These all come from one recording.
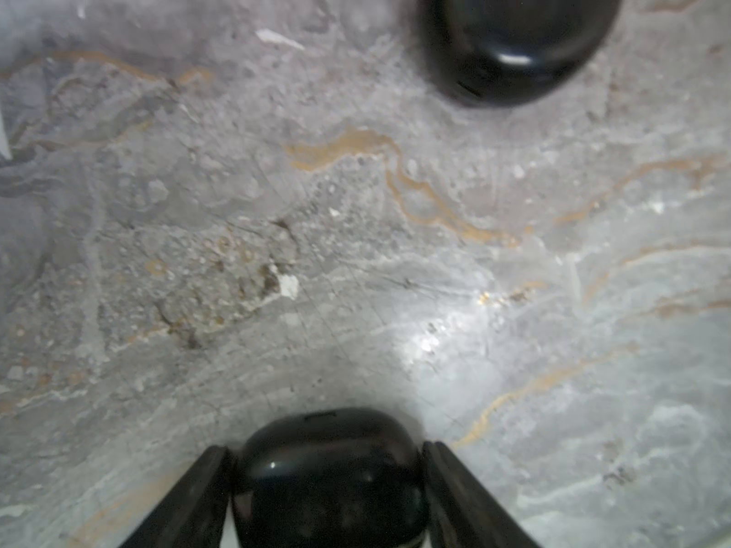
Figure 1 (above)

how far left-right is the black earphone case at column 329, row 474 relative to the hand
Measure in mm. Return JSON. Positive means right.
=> {"right_mm": 1}
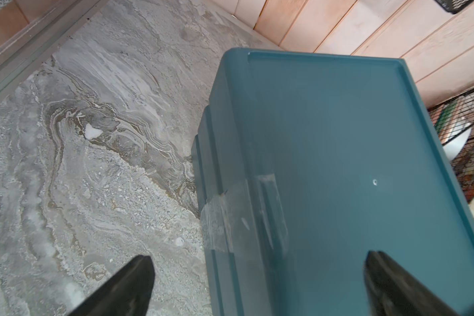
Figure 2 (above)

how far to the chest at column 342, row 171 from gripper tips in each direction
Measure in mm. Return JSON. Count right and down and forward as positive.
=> {"right_mm": 55, "down_mm": 0, "forward_mm": 60}
